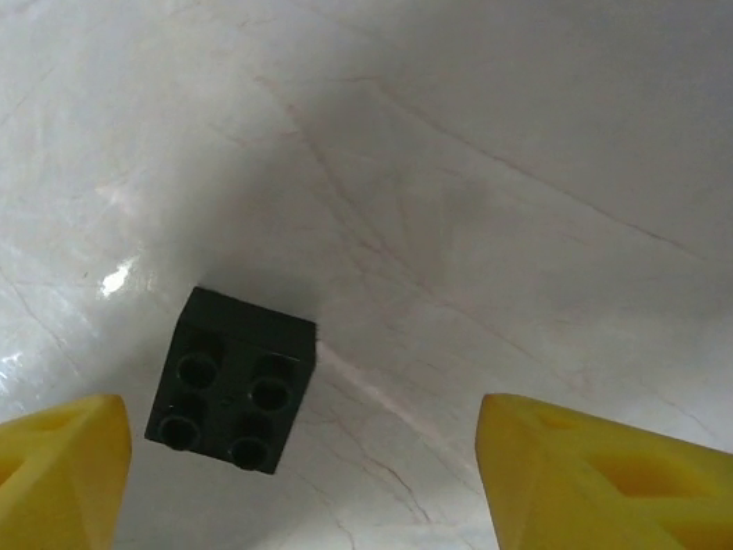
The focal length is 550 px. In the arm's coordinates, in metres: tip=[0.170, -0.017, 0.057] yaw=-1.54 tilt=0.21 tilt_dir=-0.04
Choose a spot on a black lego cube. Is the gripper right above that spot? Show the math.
Black lego cube: at (239, 365)
Where the gripper would land: (299, 349)
Error right in the image ≈ -0.013 m
Error up in the image ≈ -0.003 m
Image right, in the arm's axes = (cos(yaw), sin(yaw)) = (cos(-1.54), sin(-1.54)) = (0.031, -1.000)
Image up, in the arm's axes = (-sin(yaw), cos(yaw)) = (1.000, 0.031)
Move = error right * image right + error up * image up = -0.013 * (0.031, -1.000) + (-0.003) * (1.000, 0.031) = (-0.003, 0.013) m
Goal = tip + move = (0.170, -0.017) + (-0.003, 0.013) = (0.167, -0.004) m
Distance to move = sqrt((-0.003)^2 + 0.013^2) = 0.013 m
Lined up (within 0.02 m)? 0.013 < 0.02, so yes
